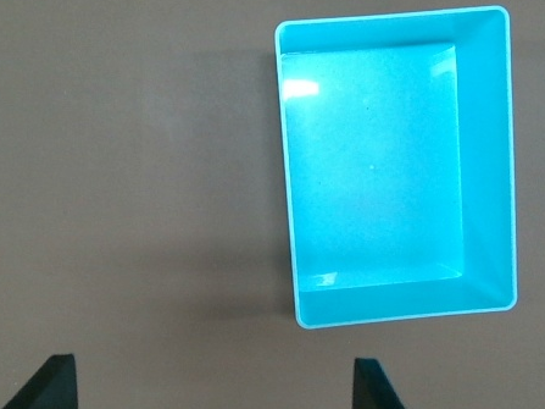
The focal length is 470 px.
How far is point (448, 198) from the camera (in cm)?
59.7
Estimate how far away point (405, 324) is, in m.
0.61
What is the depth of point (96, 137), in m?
0.58
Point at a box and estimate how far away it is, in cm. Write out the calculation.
Location: (485, 165)
Endpoints: (390, 15), (413, 318)
Apparent span = √((413 − 390)² + (318 − 15)²) = 304 px
True span ≈ 32.6 cm
Distance from the camera = focal length × true span ÷ apparent span = 470 × 32.6 ÷ 304 = 50.4 cm
